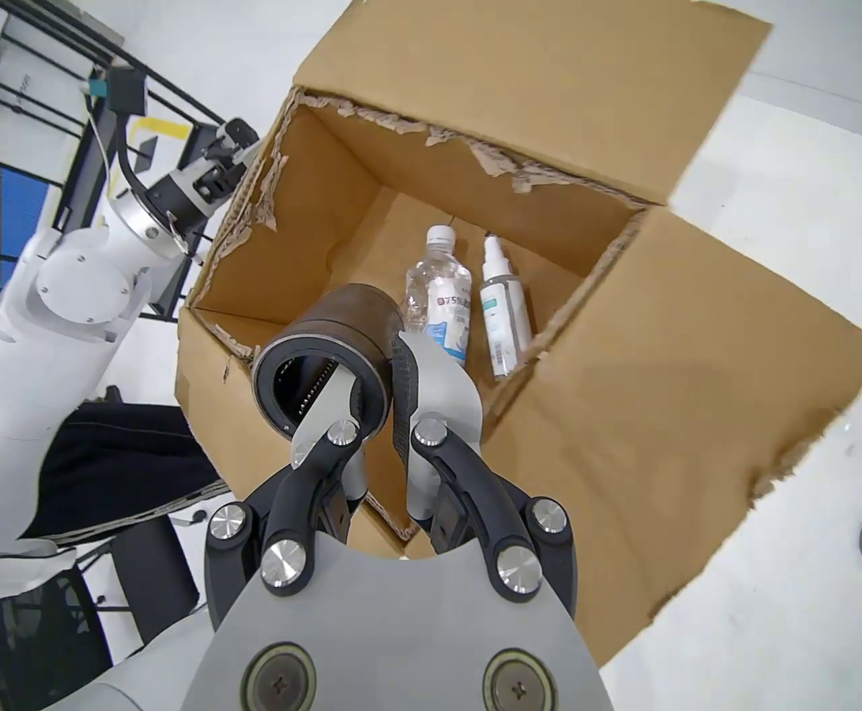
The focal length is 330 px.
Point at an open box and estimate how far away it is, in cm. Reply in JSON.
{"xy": [675, 378], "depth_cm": 14.4}
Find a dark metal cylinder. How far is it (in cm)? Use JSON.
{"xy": [336, 335], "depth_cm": 11.5}
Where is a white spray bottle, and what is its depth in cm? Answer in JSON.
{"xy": [500, 318], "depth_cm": 29.2}
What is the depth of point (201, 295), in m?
0.318
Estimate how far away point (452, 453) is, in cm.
8.2
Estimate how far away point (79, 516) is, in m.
0.646
